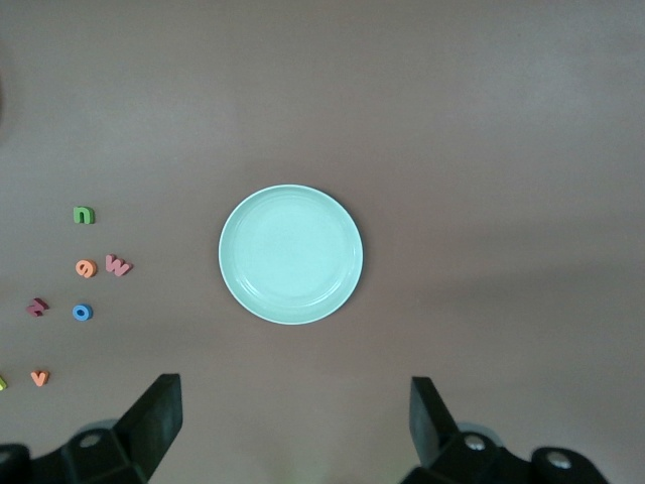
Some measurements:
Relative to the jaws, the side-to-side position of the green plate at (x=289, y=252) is 3.6 cm to the left.
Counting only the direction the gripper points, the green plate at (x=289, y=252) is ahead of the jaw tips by 39.7 cm.
